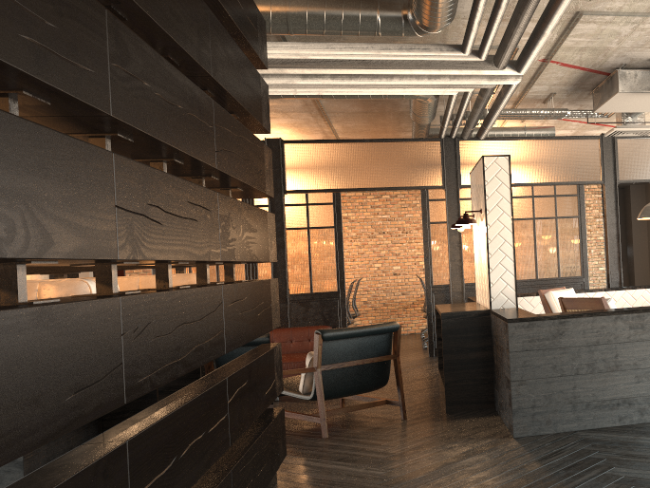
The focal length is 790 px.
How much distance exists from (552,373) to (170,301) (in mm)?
3216

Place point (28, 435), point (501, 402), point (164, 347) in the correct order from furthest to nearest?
point (501, 402) > point (164, 347) > point (28, 435)

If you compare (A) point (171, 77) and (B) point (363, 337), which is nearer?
(A) point (171, 77)

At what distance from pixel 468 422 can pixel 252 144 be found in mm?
2793

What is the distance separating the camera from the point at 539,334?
5.35 metres

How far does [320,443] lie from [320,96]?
10.2 ft

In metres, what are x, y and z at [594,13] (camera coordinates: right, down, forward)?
(1.95, -1.77, 5.76)

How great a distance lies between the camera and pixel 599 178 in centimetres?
943

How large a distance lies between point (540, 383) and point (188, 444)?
2985 mm

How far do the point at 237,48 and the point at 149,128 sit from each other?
1.60 metres

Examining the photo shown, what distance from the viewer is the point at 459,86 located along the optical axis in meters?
6.69

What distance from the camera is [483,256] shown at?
22.7ft

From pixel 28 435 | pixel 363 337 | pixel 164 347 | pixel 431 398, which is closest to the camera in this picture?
pixel 28 435

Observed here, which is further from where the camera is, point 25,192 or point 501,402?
point 501,402

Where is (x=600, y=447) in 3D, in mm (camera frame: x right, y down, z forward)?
(1666, 1303, 4771)

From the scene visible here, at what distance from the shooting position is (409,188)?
31.6 ft

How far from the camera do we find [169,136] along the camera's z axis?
9.83ft

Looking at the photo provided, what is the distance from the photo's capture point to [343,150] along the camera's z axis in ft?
31.9

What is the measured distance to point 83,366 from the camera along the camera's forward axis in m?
2.17

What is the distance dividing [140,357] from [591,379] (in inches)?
142

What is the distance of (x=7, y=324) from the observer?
182cm

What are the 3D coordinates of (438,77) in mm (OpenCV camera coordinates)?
(878, -1354, 6526)

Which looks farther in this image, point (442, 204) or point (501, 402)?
point (442, 204)
